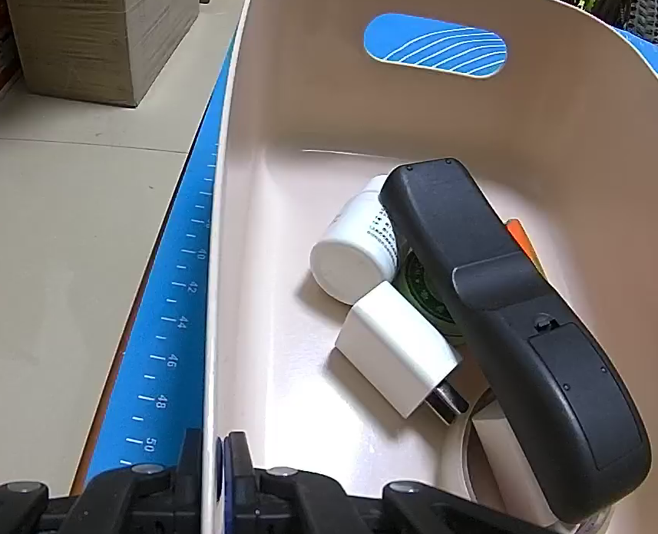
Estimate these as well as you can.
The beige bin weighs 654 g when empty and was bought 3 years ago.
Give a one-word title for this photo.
Clutter
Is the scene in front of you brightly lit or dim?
Brightly lit
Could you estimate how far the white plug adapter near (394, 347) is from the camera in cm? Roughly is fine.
22 centimeters
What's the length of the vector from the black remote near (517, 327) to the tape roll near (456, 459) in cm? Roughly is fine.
6 centimeters
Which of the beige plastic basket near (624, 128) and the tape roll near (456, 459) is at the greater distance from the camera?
the beige plastic basket
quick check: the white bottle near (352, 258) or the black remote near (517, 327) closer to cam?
the black remote
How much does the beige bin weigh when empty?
The beige bin weighs 654 g when empty.
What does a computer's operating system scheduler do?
It decides which process or thread gets to run on the processor and when.
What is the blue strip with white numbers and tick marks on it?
A measuring mat edge
